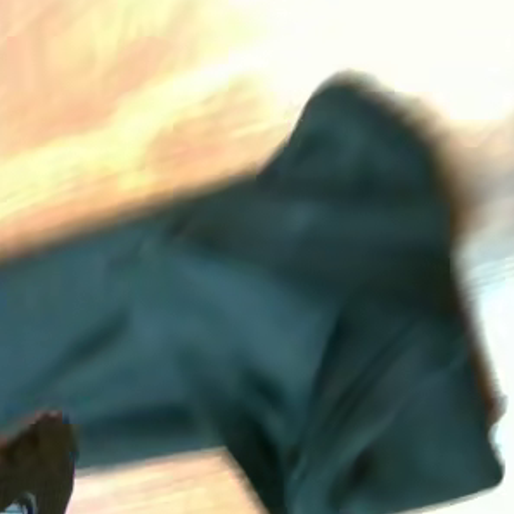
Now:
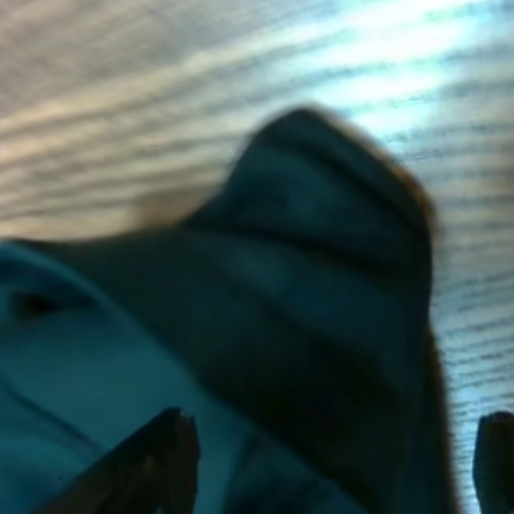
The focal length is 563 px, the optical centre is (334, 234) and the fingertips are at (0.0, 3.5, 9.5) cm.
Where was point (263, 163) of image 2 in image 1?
[314, 120]
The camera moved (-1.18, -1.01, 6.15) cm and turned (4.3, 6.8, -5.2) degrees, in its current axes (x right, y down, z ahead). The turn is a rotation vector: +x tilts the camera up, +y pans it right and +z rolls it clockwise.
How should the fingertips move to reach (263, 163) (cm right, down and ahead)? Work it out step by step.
In image 1: (314, 120)
Lens distortion: small
With the camera's turn undone = (314, 120) rotated by (-4.3, -6.8, 5.2) degrees = (256, 158)
Disparity in x = 256 − 263 = -7 px, too small to triangulate
Estimated depth ≈ 14.0 cm
Right of the camera = (x − centre x) × depth / focal length = (263 − 334) × 14.0 / 563 = -1.8 cm
Down from the camera = (y − centre y) × depth / focal length = (163 − 234) × 14.0 / 563 = -1.8 cm
From the fingertips = (right, down, depth) − fingertips = (-1.8, -1.8, 14.0) − (0.0, 3.5, 9.5) = (-1.8, -5.3, 4.5) cm
If I closed now, would that point be between the fingertips? no
